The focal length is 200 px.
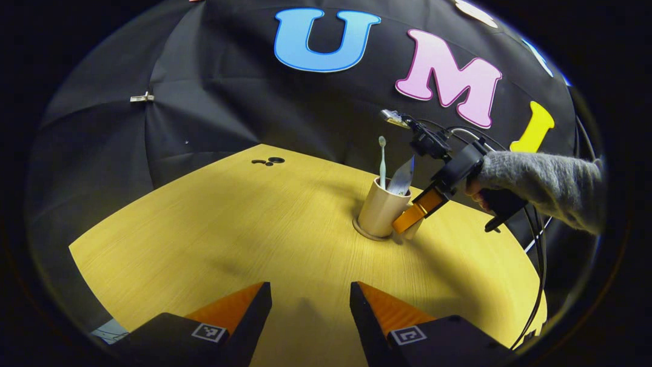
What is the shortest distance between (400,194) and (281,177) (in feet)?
1.01

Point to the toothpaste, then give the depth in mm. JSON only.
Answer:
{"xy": [401, 177], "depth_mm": 325}

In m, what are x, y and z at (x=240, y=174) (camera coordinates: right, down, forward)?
(-0.218, -0.030, 0.463)

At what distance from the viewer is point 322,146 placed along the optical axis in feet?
2.23

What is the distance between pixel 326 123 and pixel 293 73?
0.733ft

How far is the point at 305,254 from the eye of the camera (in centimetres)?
26.8

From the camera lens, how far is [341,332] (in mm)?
156

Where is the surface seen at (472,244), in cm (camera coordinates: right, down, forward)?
(39.9, 17.1, 38.9)

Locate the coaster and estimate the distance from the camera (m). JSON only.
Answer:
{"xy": [364, 233], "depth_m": 0.350}

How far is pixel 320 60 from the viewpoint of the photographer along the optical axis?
1.570ft

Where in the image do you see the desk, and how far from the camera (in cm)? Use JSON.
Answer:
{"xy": [242, 219], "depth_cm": 30.5}

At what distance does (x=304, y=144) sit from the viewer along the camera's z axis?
27.08 inches

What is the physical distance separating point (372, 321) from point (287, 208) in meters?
0.31

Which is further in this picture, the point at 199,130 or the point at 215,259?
the point at 199,130

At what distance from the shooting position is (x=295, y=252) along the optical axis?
0.875ft

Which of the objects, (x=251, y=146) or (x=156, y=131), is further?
(x=251, y=146)

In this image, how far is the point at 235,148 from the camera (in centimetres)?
68.8

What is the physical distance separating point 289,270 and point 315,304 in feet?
0.21

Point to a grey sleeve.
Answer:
(539, 180)

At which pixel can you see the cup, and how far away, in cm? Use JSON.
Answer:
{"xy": [380, 208], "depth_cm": 33.1}

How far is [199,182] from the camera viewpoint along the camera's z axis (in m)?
0.38

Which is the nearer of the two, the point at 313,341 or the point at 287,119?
the point at 313,341
